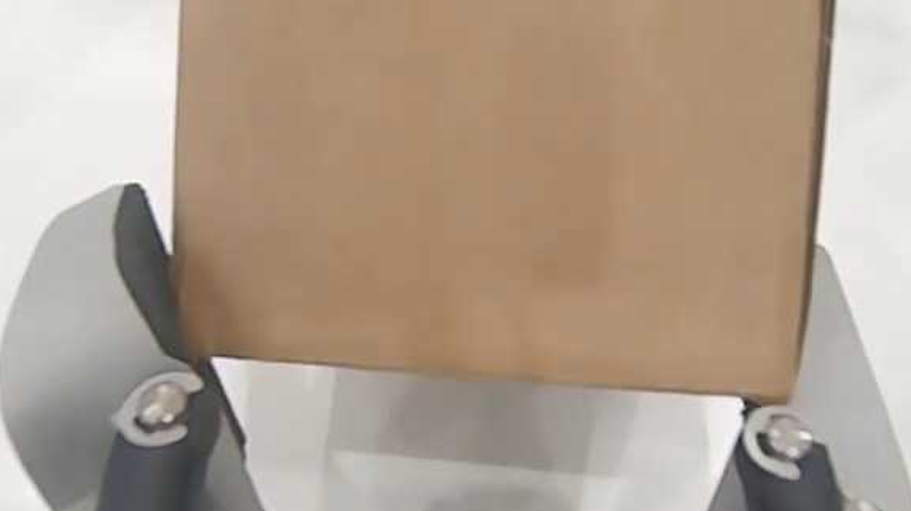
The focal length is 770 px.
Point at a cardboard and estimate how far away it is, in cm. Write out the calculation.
Location: (507, 51)
Edge pixels: (183, 4), (826, 54)
Span in the image = √((826 − 183)² + (54 − 4)²) = 645 px
True span ≈ 8.3 cm
Depth = focal length × true span ÷ span in the image = 770 × 8.3 ÷ 645 = 9.9 cm
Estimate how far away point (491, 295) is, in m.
0.099
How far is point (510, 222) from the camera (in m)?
0.099
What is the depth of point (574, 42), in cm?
9.7
